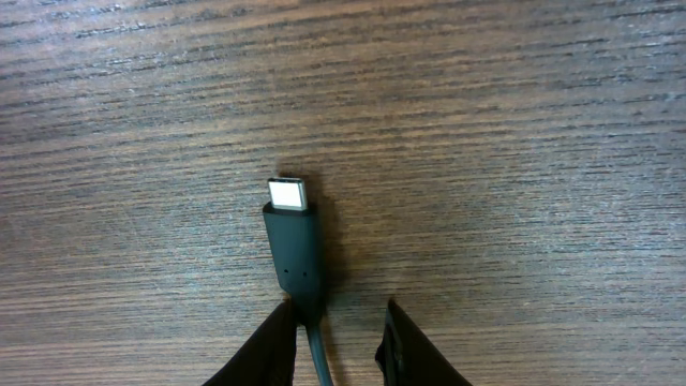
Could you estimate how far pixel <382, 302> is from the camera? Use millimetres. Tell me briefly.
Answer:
That's 93 mm.
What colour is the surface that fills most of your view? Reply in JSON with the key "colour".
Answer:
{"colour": "brown"}
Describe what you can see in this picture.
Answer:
A black cable with a silver metal connector lies on a wood-grain surface, with dark gripper fingers at the bottom edge.
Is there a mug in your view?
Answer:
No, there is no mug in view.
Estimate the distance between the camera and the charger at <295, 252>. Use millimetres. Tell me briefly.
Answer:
Roughly 81 mm.
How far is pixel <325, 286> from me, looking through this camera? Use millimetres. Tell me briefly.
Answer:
It's 90 mm away.
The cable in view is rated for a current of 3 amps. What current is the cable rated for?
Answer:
3 amps
